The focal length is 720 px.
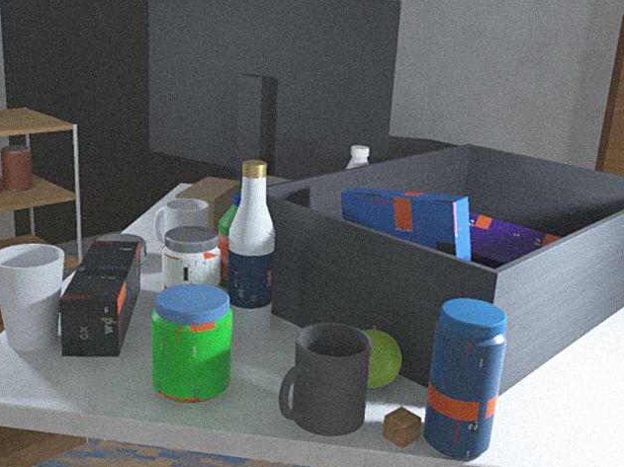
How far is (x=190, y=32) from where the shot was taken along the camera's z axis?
4.819 ft

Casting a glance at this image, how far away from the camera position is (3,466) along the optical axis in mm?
2017

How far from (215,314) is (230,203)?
1.880ft

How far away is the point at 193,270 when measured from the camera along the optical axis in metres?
0.908

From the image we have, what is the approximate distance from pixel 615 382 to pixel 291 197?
0.508 metres

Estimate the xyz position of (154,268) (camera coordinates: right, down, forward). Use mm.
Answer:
(-256, 56, 1172)

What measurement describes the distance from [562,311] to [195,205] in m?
0.583

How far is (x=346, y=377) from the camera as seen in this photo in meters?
0.743

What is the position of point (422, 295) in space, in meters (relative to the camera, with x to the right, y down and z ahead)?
(0.129, 0.073, 0.844)

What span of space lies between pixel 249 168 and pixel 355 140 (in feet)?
1.527

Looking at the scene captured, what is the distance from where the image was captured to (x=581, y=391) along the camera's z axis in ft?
2.896

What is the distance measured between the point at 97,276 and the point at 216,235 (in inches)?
6.39

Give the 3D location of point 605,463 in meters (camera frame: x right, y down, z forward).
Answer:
(0.302, 0.237, 0.748)

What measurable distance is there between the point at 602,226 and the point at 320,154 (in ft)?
1.883

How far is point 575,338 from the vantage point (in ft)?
3.294

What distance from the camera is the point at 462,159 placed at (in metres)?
1.425

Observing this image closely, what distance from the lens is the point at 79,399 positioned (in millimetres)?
800

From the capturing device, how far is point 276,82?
1393 mm
